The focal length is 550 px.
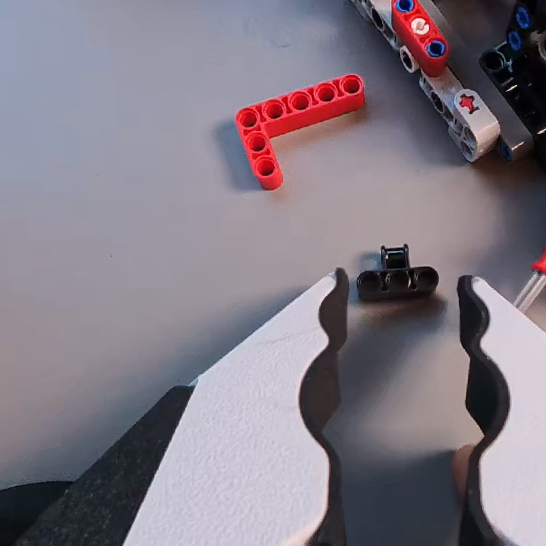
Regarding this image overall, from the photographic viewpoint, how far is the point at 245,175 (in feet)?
0.58

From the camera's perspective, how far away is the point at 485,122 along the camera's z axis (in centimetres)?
14.8

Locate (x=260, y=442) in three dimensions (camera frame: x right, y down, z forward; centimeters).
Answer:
(-0.1, 2.6, 8.4)

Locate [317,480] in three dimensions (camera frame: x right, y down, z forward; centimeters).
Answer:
(0.7, 2.9, 7.5)

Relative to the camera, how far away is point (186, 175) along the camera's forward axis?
0.18 meters

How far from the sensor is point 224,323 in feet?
0.54

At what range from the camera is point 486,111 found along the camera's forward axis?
0.15 meters

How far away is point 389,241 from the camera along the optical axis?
162 mm

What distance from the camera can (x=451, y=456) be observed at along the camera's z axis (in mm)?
142

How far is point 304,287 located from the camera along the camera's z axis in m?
0.16

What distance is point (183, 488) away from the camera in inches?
3.09
